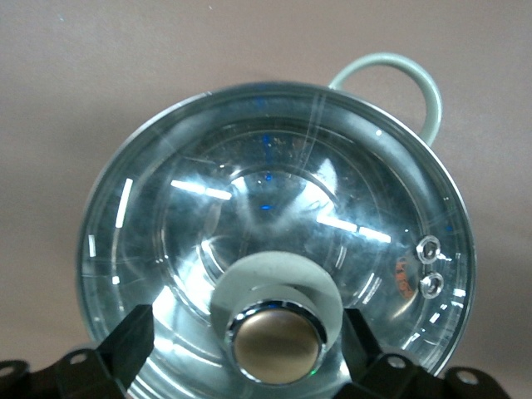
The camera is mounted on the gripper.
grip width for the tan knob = 1.4 inches
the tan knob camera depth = 5.2 inches
